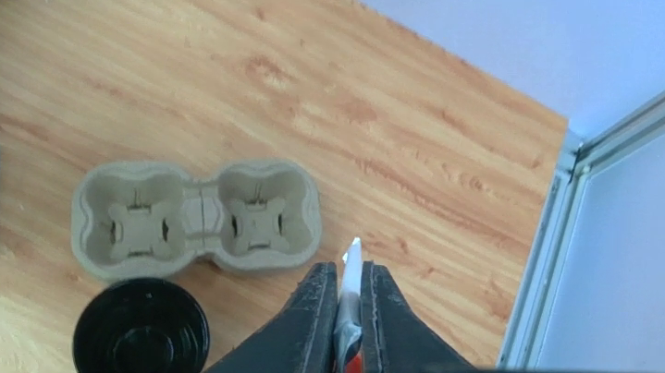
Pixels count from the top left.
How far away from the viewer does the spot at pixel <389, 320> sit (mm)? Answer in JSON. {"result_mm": 101}
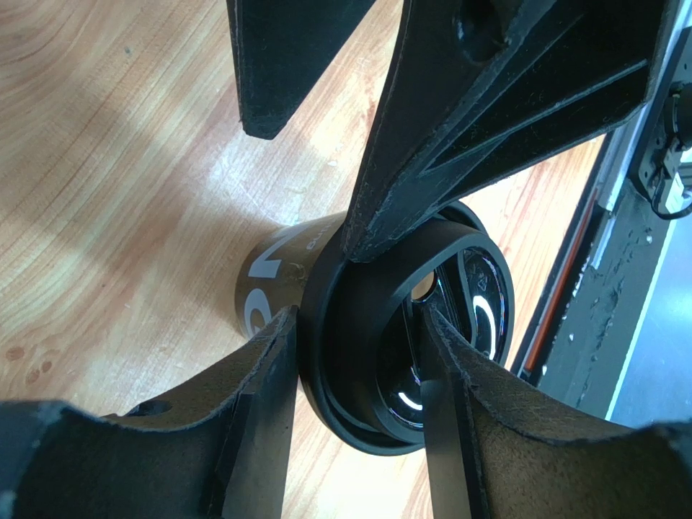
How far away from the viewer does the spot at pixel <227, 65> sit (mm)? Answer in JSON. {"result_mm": 212}
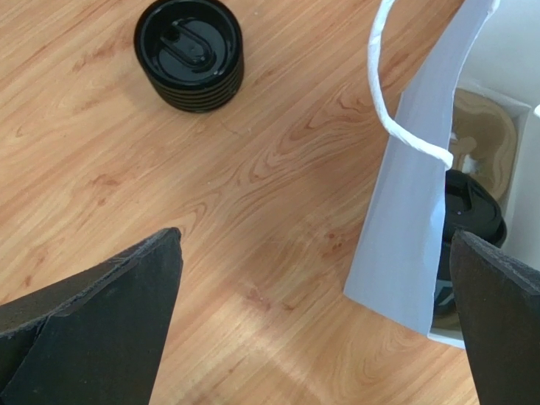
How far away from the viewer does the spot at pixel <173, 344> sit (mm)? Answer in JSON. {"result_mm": 454}
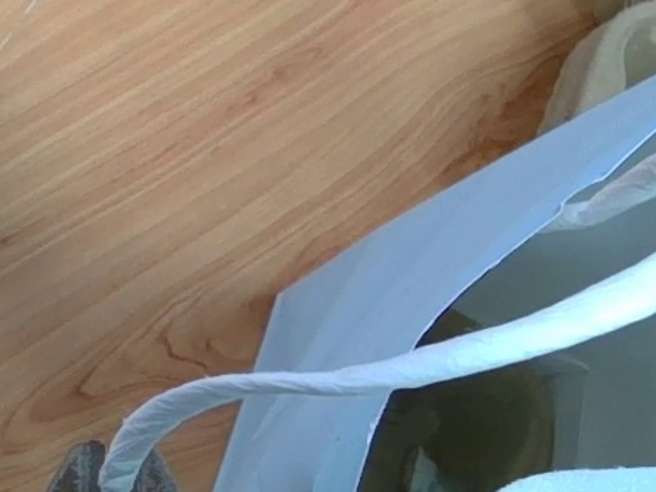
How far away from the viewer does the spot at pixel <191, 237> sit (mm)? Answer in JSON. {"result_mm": 403}
